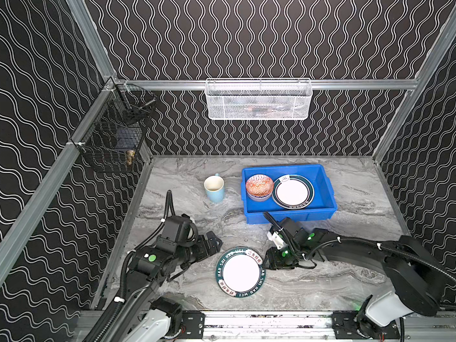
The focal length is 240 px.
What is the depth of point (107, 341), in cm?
42.0
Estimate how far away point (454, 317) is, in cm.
78.2
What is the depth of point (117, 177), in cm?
100.4
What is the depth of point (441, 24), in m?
0.806
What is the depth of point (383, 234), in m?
0.964
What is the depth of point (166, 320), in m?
0.624
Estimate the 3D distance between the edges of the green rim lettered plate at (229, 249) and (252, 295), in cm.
17.8
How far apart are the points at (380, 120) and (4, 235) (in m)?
1.331
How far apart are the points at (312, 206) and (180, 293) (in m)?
0.595
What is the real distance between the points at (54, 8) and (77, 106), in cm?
26.4
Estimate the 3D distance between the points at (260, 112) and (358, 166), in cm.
59.7
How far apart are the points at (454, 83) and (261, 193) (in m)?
0.764
